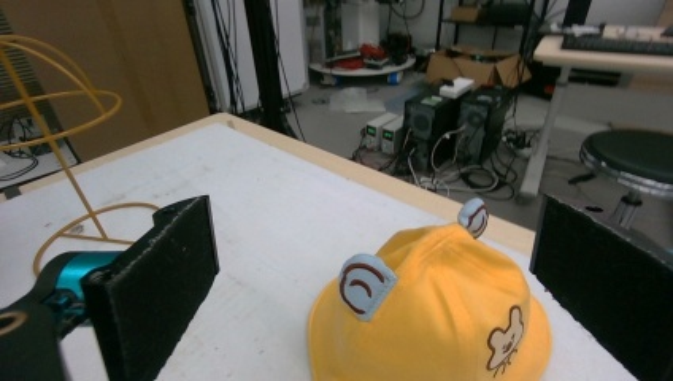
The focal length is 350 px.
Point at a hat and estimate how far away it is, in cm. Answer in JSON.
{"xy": [429, 316], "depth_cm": 22.4}
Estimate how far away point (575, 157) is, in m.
1.84
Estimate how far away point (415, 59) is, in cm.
318.1
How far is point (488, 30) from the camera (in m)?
2.92
